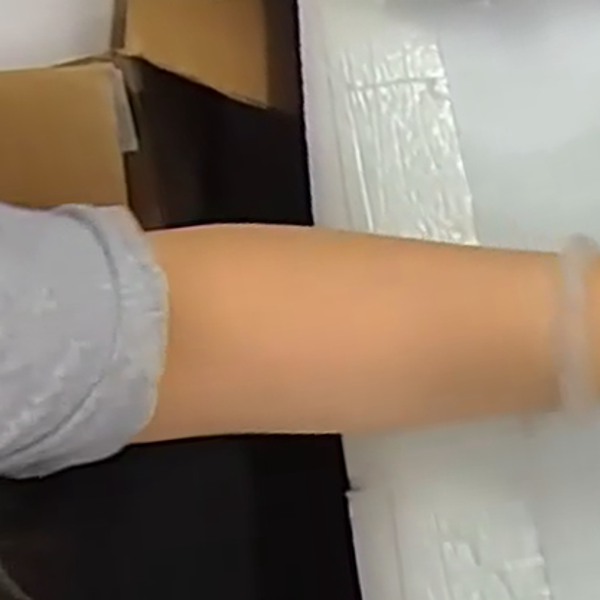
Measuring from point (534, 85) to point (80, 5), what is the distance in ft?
0.86

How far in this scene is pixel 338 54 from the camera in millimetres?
499

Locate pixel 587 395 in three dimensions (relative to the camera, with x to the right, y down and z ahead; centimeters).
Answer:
(9.9, 3.3, 37.2)

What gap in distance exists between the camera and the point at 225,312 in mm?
384

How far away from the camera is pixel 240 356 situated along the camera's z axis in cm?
38.9

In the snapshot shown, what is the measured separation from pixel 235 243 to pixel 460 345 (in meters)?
0.09

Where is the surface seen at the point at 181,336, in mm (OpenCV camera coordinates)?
(-41, 12, 386)

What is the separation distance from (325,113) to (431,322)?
151 millimetres

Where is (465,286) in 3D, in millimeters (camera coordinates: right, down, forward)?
(57, -5, 372)

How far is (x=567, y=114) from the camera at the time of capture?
492 millimetres

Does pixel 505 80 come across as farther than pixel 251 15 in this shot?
No

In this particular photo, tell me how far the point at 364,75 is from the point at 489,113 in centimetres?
6.2

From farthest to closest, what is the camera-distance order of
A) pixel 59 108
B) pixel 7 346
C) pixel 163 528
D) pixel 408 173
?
pixel 163 528 → pixel 59 108 → pixel 408 173 → pixel 7 346

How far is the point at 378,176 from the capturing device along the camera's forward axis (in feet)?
1.55

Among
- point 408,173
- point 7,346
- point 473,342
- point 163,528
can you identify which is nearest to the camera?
point 7,346

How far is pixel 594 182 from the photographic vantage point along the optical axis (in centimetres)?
48.6

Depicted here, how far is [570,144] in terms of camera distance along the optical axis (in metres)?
0.49

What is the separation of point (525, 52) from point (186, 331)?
0.726 ft

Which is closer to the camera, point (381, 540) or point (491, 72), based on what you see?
point (381, 540)

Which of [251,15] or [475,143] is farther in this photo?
[251,15]

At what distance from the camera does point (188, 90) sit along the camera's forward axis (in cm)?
56.9

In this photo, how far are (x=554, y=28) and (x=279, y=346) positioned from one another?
22.0 centimetres

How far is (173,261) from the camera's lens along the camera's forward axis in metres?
0.39
